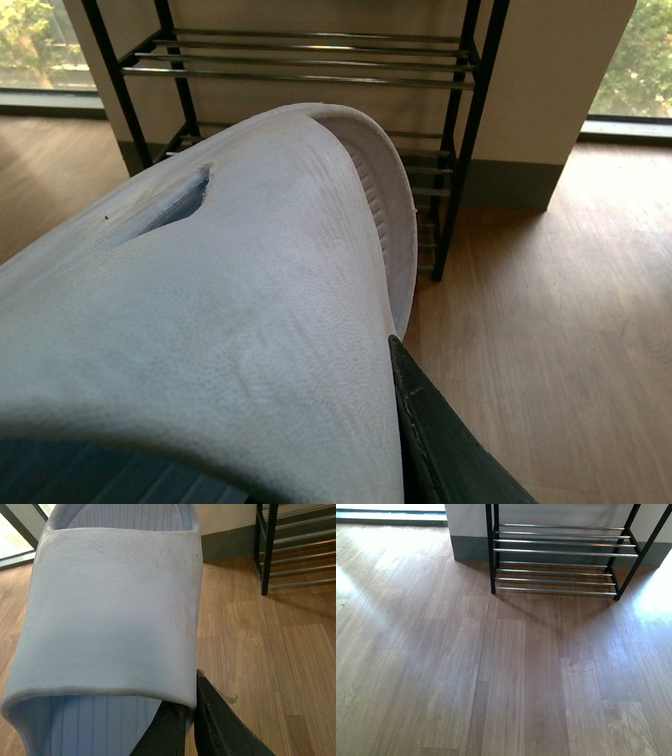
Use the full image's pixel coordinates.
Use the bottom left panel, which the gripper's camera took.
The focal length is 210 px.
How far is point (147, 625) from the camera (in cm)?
7.5
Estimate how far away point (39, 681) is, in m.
0.07
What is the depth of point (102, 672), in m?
0.07
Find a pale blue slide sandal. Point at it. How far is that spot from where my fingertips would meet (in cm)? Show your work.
Where the fingertips would meet: pixel (186, 677), depth ≈ 10.2 cm
Pale blue slide sandal: pixel (115, 619), depth ≈ 7.3 cm
Forward = object depth − fingertip depth = 7.3 − 10.2 = -2.9 cm
Right of the fingertips ≈ -2.7 cm
Down from the fingertips ≈ -2.6 cm
Total distance = √(forward² + right² + down²) = √((-2.9)² + (-2.7)² + (-2.6)²) = 4.7 cm
